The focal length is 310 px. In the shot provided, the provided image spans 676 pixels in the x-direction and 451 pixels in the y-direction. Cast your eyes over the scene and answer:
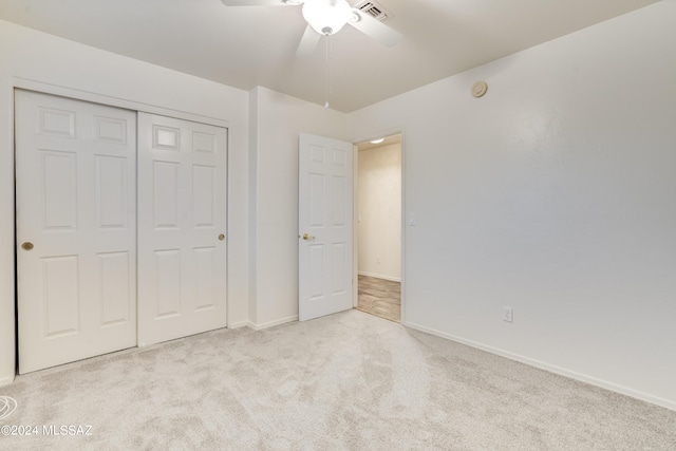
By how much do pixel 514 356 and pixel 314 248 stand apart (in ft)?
6.78

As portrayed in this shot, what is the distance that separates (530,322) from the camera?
7.84 feet

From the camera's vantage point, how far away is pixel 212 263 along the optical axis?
3047mm

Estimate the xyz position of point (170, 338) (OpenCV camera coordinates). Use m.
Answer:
(-1.50, 1.02, 2.81)

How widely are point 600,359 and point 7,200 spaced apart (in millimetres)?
4094

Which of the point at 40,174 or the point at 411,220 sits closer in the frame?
the point at 40,174

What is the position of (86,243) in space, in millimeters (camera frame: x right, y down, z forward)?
(-1943, 139, 2410)

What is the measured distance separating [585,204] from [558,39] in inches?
47.0

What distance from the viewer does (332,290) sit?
3.58m

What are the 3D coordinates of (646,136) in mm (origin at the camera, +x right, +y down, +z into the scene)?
(1906, -547, 1928)

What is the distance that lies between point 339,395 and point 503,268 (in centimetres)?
162

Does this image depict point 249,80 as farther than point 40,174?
Yes

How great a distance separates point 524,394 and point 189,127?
3.35 metres

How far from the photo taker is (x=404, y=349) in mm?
2654

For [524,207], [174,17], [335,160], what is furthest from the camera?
[335,160]

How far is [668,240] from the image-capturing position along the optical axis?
187 cm

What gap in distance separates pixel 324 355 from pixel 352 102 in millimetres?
2641

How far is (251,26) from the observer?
6.88 ft

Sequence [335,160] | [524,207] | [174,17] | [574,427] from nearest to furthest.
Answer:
[574,427]
[174,17]
[524,207]
[335,160]

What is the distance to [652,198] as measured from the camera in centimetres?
191

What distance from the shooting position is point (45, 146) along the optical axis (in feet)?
7.34

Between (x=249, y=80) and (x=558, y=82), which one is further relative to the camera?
(x=249, y=80)

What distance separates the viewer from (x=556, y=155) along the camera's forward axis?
7.42ft
